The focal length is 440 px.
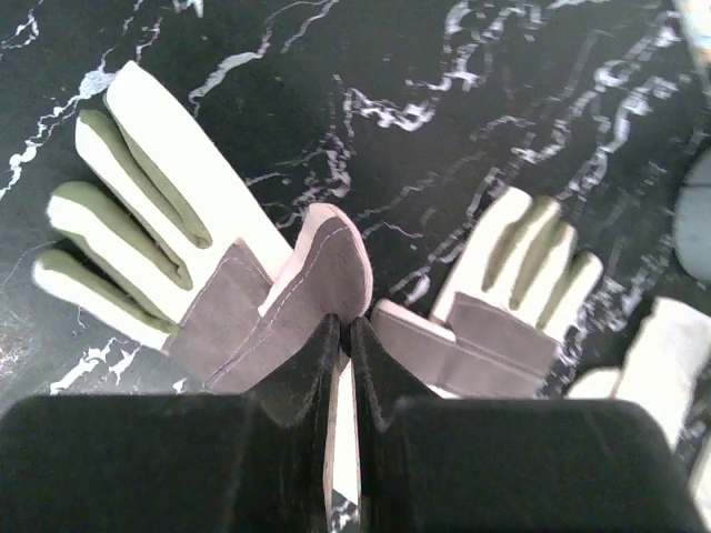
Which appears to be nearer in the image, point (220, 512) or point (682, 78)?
point (220, 512)

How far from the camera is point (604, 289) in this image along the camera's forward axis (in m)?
0.402

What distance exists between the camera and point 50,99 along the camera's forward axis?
0.750ft

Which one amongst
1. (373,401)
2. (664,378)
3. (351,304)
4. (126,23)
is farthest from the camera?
(664,378)

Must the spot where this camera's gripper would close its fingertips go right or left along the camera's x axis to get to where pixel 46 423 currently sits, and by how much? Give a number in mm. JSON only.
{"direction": "left", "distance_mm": 22}

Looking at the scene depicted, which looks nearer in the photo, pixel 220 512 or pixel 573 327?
pixel 220 512

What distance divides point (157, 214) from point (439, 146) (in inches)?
7.76

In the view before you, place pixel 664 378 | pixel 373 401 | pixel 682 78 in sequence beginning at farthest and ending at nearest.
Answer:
pixel 664 378 → pixel 682 78 → pixel 373 401

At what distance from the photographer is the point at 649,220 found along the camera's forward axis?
1.338 ft

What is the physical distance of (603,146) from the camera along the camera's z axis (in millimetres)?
371

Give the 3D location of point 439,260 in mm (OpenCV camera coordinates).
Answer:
(70, -8, 333)

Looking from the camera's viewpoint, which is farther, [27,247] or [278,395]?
[27,247]

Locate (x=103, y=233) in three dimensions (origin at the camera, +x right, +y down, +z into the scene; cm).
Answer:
(-13.1, -2.0, 23.3)

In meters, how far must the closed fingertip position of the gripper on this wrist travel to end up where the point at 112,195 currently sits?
0.167

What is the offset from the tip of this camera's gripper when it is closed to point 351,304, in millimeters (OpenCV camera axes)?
(2, -5, 18)

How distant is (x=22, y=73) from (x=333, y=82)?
17.0 centimetres

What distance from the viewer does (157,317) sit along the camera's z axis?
0.243 metres

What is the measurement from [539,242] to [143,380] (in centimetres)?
30.7

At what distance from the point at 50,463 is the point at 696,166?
534 millimetres

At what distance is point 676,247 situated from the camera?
424 millimetres

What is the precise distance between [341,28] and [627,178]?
0.946ft

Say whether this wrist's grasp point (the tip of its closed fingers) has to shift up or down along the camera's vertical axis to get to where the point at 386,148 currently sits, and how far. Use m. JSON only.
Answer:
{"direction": "up", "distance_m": 0.103}

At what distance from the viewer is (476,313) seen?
0.341 meters

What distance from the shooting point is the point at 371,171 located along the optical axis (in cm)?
30.0

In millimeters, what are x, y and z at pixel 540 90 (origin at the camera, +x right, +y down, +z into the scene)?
(151, -141, 338)

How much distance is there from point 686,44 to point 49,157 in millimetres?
508

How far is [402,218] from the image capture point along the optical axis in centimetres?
31.5
